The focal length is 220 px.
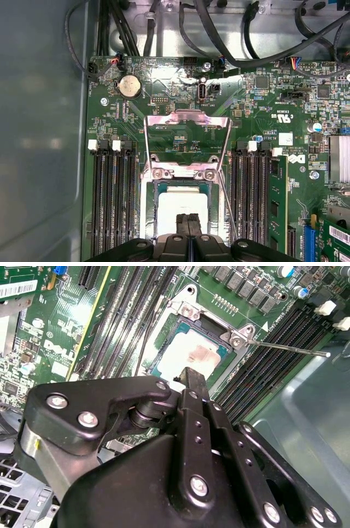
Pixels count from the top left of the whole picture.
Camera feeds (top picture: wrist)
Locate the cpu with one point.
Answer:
[184,210]

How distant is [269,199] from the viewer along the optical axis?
0.622 feet

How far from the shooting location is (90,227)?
0.638 ft

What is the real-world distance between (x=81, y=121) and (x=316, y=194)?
226mm

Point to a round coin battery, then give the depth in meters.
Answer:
[131,86], 0.196 meters

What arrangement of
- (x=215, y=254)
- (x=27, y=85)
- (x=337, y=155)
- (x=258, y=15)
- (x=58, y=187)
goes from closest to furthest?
(x=215, y=254)
(x=27, y=85)
(x=58, y=187)
(x=337, y=155)
(x=258, y=15)

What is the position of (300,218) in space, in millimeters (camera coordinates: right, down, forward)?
(116, 78, 197)

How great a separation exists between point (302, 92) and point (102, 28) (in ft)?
0.667

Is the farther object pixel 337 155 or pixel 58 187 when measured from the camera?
pixel 337 155

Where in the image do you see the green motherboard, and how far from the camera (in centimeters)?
(262, 109), 20.2 centimeters

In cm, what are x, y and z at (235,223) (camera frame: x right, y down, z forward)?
(5.5, 8.1, 19.5)

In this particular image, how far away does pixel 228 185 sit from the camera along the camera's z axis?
196 mm

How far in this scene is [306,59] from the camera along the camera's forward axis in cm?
21.5

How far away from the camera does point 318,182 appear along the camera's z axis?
7.81 inches

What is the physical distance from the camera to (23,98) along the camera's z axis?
118mm

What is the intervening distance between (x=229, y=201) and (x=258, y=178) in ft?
0.108

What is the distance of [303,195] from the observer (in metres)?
0.198

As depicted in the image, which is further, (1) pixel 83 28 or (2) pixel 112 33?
(2) pixel 112 33

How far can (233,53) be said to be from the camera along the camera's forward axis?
8.55 inches

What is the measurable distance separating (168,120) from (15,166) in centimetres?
9.3
